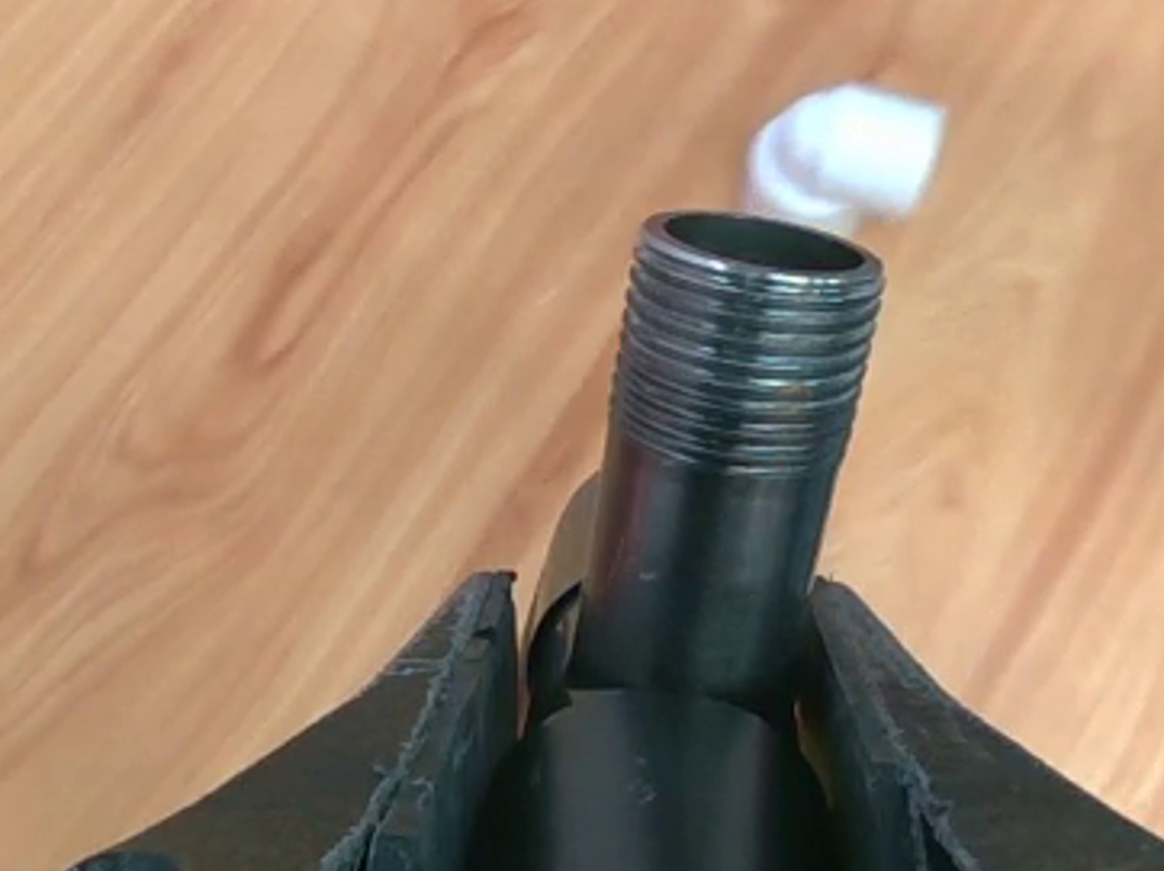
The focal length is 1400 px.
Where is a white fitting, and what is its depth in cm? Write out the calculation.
Location: (850, 146)
Edge pixels: (757, 135), (929, 179)
Size in the image = sqrt((929 - 757)**2 + (179 - 135)**2) = 178 px
Actual size ~ 5.2 cm
Distance from the camera = focal length * actual size / size in the image = 1400 * 5.2 / 178 = 40.9 cm
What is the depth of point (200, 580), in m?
0.390
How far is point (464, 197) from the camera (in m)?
0.435
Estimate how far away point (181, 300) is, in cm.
41.6
